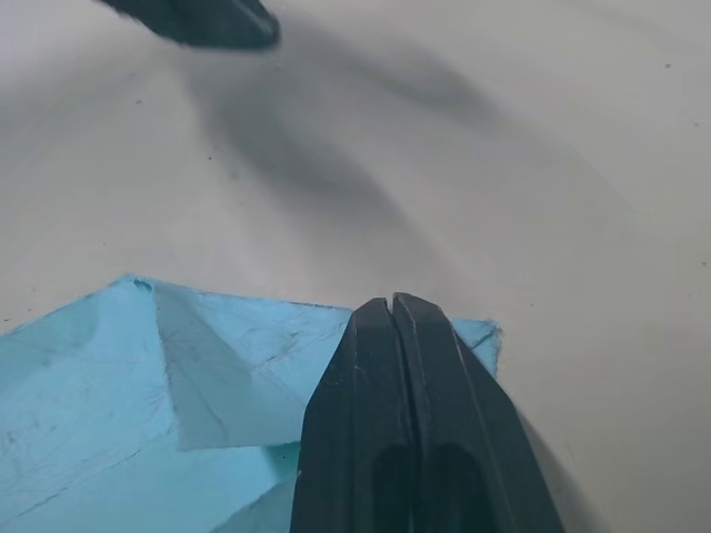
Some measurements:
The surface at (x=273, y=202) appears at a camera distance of 0.141 m.
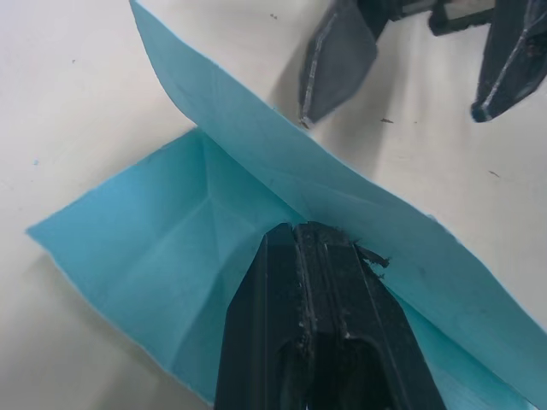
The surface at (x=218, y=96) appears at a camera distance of 0.072 m.
